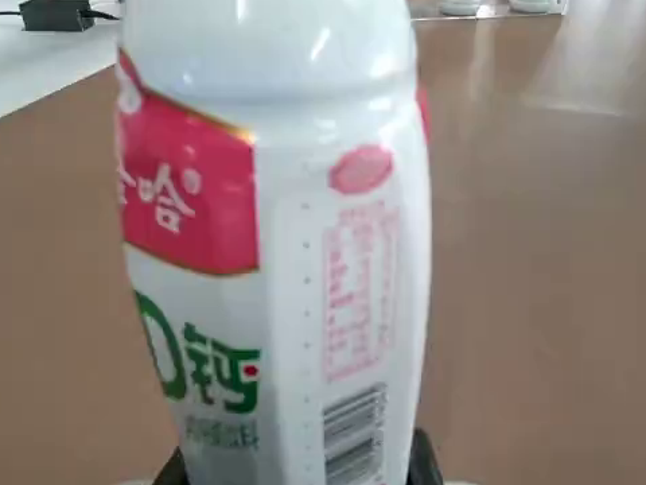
Order point (478, 247) and point (140, 72) by distance to the camera: which is closest?
A. point (140, 72) B. point (478, 247)
A. point (140, 72)
What's the length of the vector from point (115, 388) to point (478, 247)?
A. 0.336 m B. 0.217 m
B. 0.217 m
quick q: point (72, 135) farther from cam than point (400, 341)?
A. No B. Yes
B. Yes
Which is closest to the camera between point (385, 57) and point (115, 388)?
A. point (385, 57) B. point (115, 388)
A. point (385, 57)
Looking at this photo, what's the depth of point (396, 321)?
A. 0.044 m B. 0.087 m
B. 0.087 m
